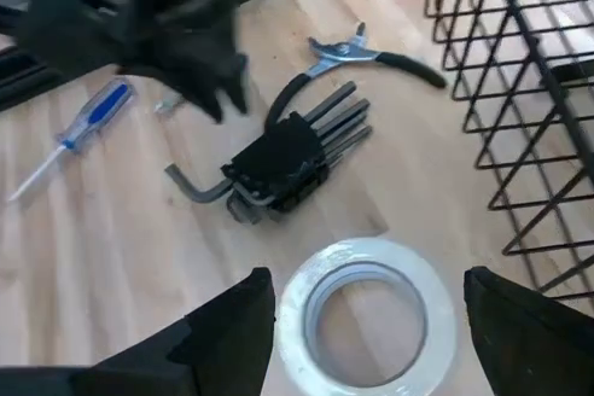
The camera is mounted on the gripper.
[request] If the screwdriver at <80, 132> were dragged vertically to the bottom of the photo, would the bottom-left quarter contain it?
[reply] Yes
[request] From the camera's view, does putting your hand on the right side of the screwdriver at <80, 132> and pushing move the screwdriver at <80, 132> toward the tape roll at <366, 324>?
[reply] No
[request] Which of the screwdriver at <80, 132> or the tape roll at <366, 324> leaves more empty space between itself and the bottom of the image?
[reply] The screwdriver
